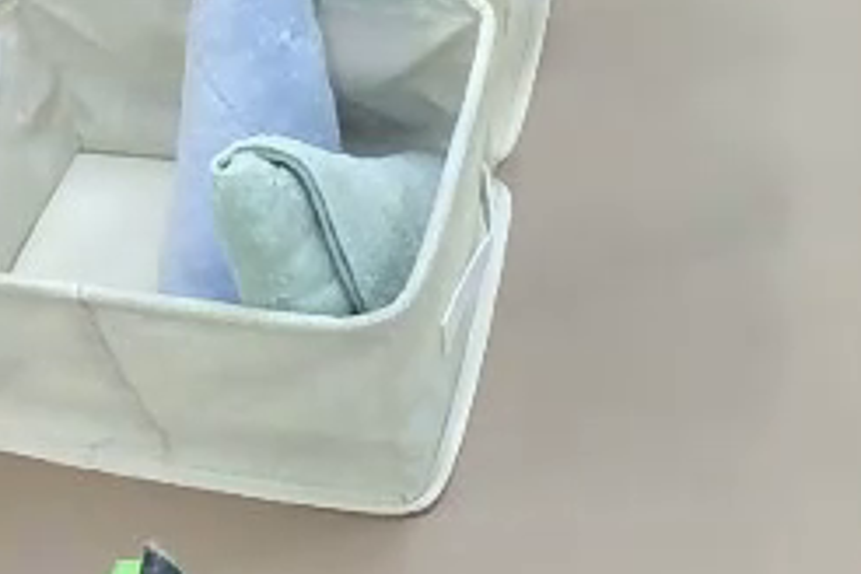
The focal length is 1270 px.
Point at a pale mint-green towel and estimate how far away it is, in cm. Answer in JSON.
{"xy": [320, 229], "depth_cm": 48.7}
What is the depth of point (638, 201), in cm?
69.8
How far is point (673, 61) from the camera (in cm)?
77.7
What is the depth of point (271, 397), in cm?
52.3
